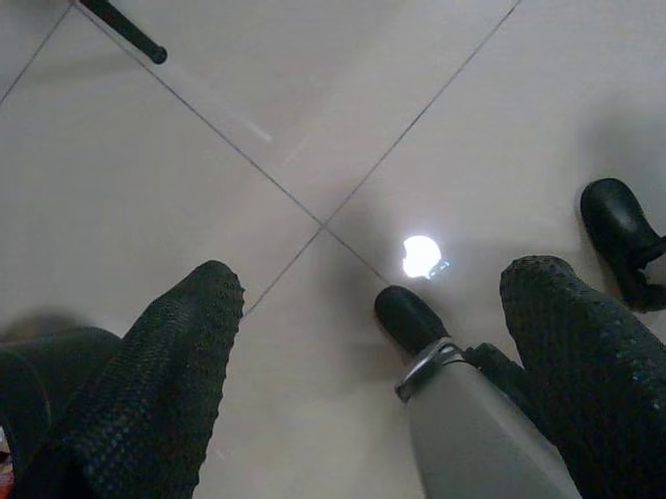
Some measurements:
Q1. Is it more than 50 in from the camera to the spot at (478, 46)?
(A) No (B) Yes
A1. A

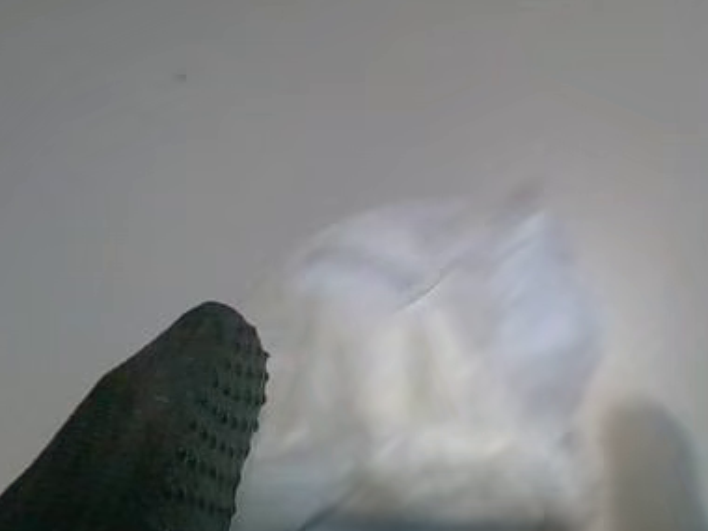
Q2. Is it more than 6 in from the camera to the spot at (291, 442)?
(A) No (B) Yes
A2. A

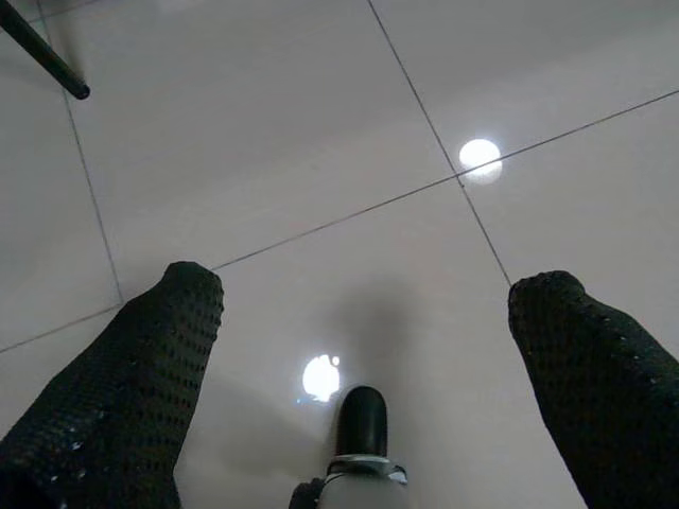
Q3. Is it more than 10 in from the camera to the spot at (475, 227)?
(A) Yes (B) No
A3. A

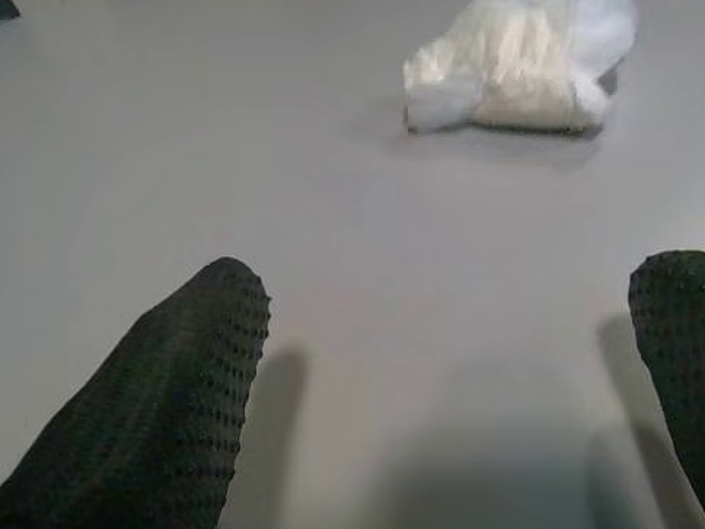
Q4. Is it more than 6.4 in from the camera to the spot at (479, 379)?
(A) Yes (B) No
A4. B

